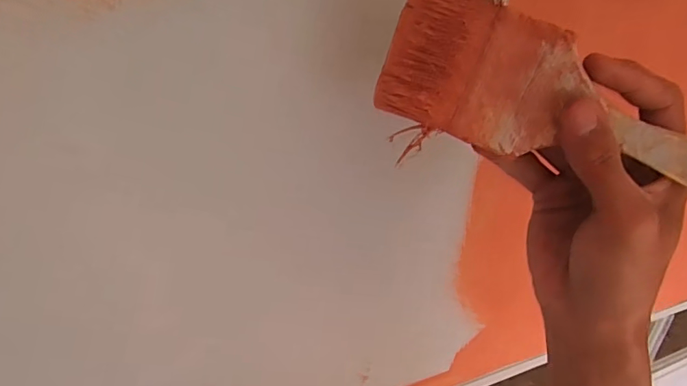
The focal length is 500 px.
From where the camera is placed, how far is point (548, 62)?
0.727 ft

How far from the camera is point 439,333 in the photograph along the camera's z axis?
0.423 metres

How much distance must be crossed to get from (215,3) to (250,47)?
28 millimetres

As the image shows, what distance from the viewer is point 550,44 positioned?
21.9cm

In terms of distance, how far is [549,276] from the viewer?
26.2 cm

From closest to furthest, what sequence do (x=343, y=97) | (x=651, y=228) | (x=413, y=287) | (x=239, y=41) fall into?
(x=651, y=228)
(x=239, y=41)
(x=343, y=97)
(x=413, y=287)

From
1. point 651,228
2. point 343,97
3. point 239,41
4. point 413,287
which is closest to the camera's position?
point 651,228

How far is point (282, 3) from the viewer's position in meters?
0.268

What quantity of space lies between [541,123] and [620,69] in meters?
0.040

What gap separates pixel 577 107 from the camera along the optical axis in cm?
21.9

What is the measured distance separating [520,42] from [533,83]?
0.063 ft

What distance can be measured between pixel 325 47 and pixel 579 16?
185 millimetres

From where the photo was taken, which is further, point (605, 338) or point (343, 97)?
point (343, 97)

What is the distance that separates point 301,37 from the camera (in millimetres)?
280

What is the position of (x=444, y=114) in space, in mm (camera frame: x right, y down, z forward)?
(50, -37, 240)

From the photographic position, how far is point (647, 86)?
0.218 meters

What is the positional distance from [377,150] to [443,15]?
0.110 metres

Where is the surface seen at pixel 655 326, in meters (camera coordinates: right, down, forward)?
(0.436, 0.186, 0.638)

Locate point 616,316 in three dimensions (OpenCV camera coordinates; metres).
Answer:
(0.132, 0.060, 0.224)

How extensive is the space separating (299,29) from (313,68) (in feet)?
0.076

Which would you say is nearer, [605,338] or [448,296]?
[605,338]

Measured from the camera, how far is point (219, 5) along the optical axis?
0.257 meters
